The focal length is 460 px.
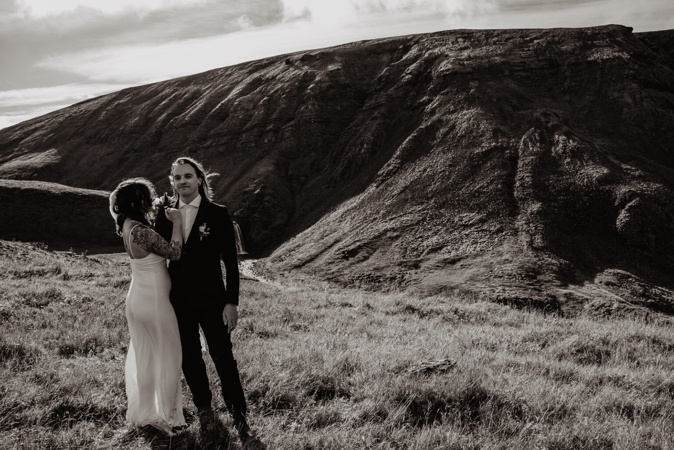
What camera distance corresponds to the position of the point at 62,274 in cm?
1225

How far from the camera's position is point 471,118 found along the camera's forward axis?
34.6 meters

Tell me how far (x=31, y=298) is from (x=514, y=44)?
145ft

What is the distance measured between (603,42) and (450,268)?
1222 inches

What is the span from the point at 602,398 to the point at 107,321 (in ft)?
23.2

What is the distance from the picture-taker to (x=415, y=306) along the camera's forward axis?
1299cm

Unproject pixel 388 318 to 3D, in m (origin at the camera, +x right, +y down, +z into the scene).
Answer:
(1.23, 2.21, 10.78)

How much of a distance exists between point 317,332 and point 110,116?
210ft

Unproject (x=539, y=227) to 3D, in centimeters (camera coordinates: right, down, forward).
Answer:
(1119, 14, 2481)

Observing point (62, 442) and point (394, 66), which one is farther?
point (394, 66)

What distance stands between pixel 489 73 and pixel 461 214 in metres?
17.9

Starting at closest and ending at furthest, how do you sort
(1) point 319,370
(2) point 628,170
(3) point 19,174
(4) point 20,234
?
(1) point 319,370, (2) point 628,170, (4) point 20,234, (3) point 19,174

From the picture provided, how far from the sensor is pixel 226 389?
394cm

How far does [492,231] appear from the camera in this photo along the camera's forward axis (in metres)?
25.5

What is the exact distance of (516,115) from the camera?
3460cm

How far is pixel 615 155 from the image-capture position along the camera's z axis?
1168 inches

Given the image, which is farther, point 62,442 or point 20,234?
point 20,234

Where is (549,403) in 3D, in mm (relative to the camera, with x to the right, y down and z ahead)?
(2173, 1824, 4530)

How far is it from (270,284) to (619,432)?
19945 mm

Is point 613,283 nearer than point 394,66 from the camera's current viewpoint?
Yes

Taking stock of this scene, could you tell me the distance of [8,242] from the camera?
1643cm

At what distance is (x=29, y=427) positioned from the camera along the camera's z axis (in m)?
3.68

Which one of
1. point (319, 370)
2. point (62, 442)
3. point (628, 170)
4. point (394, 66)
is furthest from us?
point (394, 66)
